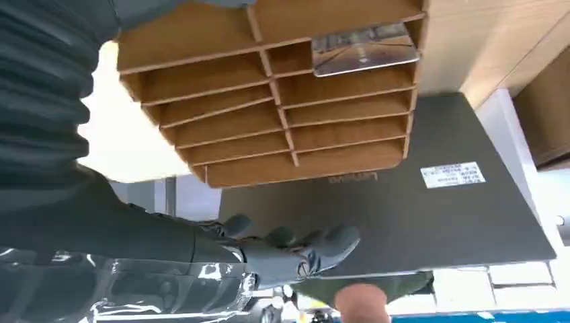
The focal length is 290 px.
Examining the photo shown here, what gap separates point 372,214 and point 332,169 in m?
0.102

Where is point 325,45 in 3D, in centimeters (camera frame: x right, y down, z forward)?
(2.4, -7.1, 17.4)

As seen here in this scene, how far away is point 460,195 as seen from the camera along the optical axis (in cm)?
33.5

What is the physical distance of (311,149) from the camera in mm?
269

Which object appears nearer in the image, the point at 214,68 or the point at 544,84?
the point at 214,68

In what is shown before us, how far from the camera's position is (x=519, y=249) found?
290 millimetres

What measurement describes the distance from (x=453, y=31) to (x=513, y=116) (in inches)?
8.09

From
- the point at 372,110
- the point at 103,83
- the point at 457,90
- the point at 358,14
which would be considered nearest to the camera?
the point at 358,14

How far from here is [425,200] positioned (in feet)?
1.117

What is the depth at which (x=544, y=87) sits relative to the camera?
1.318ft

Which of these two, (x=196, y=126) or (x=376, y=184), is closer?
(x=196, y=126)

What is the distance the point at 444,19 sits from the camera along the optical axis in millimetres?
289

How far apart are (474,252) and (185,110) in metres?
0.316

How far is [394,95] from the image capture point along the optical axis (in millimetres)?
236

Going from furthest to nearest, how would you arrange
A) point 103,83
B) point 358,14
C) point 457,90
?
1. point 457,90
2. point 103,83
3. point 358,14

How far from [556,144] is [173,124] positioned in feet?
1.588

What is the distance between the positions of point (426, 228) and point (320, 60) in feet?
0.806

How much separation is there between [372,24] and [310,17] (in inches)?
1.53

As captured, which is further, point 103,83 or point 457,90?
point 457,90

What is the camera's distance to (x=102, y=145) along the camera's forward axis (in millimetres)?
509

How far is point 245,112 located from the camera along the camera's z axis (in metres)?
0.263

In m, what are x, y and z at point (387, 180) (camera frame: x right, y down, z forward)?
(0.129, 0.021, 0.367)

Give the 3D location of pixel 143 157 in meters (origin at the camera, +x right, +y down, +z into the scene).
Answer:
(-0.286, -0.013, 0.582)
